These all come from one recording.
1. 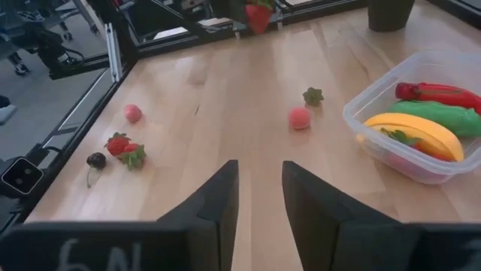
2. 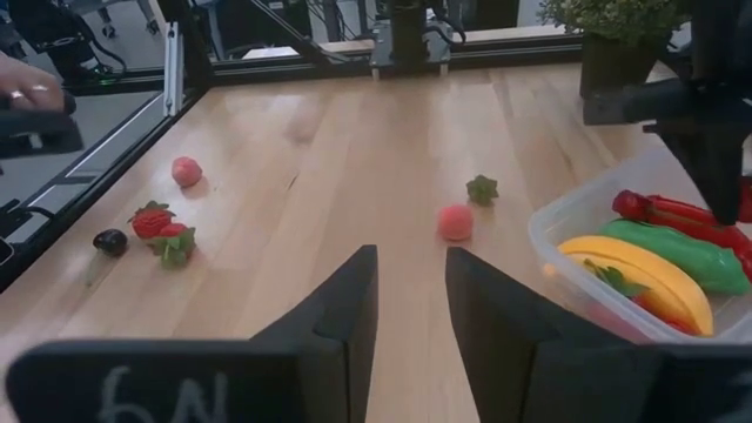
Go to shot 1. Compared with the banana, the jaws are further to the left in the image.
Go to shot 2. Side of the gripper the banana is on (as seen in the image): right
